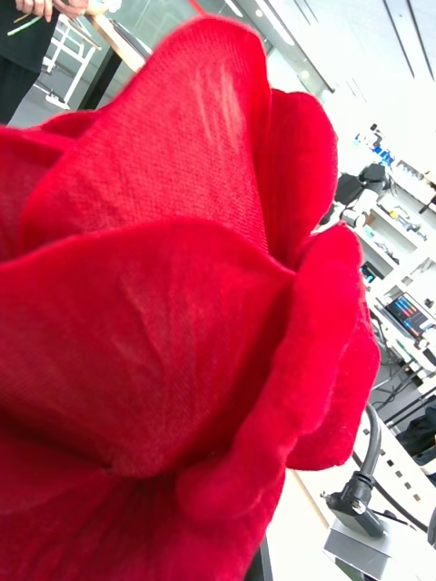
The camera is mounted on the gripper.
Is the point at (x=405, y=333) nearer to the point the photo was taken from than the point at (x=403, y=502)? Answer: No.
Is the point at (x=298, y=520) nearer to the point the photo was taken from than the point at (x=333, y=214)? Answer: Yes.
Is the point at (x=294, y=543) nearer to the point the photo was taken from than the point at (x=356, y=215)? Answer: Yes.
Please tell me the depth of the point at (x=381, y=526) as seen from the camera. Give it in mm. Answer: 141 millimetres.
